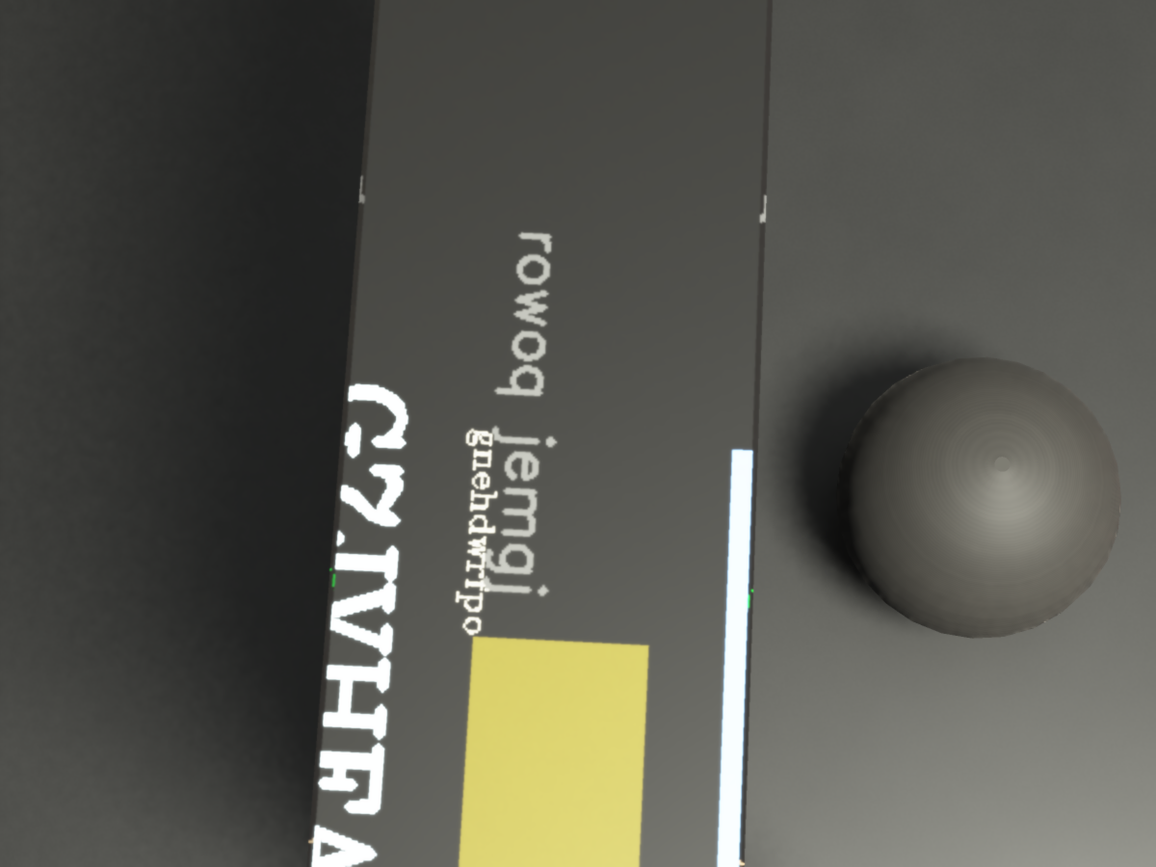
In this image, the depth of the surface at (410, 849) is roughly two hundred ninety-two millimetres.
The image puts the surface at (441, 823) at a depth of two hundred ninety-three millimetres.
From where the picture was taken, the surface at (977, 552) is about five hundred twenty-seven millimetres away.
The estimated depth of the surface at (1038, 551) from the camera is five hundred twenty-eight millimetres.
